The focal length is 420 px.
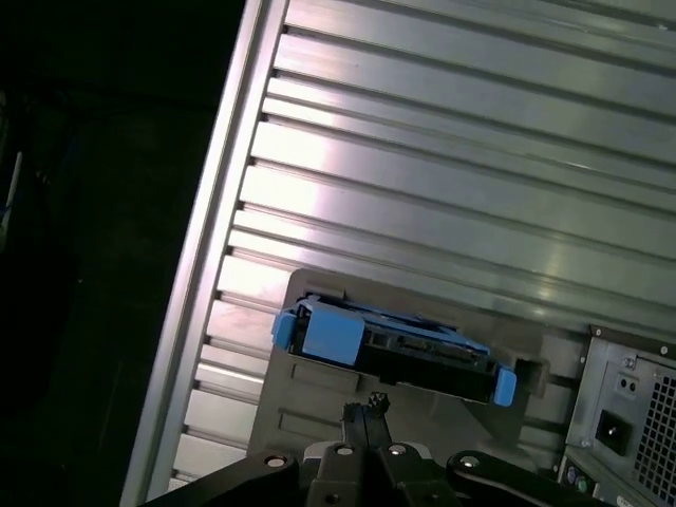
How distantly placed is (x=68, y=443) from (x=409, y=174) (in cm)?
130.0

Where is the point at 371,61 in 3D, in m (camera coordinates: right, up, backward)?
(0.030, 0.171, -0.361)

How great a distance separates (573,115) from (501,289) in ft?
0.53

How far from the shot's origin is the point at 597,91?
0.35 m

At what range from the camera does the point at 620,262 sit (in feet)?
1.16

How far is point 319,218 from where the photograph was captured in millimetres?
360

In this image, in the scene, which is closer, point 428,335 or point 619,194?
point 428,335

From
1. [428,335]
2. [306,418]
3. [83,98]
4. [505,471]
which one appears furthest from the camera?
[83,98]

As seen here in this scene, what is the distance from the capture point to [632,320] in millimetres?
351

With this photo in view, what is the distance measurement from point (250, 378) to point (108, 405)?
3.421 ft

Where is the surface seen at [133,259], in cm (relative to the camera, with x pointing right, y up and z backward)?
(-57.4, 0.0, -117.9)

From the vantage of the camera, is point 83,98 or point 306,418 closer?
point 306,418

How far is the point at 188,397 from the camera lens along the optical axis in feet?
1.18

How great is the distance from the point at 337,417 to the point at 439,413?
0.280ft

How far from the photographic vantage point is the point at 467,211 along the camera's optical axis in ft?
1.17

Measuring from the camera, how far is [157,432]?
0.36 meters

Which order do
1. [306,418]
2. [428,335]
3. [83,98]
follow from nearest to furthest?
[428,335] < [306,418] < [83,98]

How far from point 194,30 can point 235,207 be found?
3.568 ft

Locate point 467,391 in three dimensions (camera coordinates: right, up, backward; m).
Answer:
(0.063, -0.064, -0.201)

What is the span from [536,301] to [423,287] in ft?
0.32

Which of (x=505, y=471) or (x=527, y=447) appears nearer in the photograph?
(x=505, y=471)

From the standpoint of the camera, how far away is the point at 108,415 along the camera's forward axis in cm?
117.2

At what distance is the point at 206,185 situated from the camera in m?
0.36
